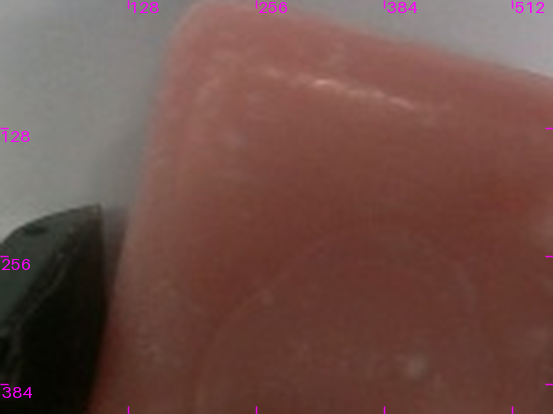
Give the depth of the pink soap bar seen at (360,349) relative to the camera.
Looks like 7.1 centimetres.
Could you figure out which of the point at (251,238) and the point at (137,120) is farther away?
It's the point at (137,120).
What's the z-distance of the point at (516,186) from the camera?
Estimated at 7.5 centimetres.
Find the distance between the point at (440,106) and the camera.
7.3 centimetres or so.
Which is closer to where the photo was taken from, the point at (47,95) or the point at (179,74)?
The point at (179,74) is closest.
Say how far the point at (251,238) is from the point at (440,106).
About 2.2 centimetres.
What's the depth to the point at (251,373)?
Around 6.7 centimetres.
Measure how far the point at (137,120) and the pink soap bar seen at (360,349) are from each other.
I'd say 4.7 centimetres.
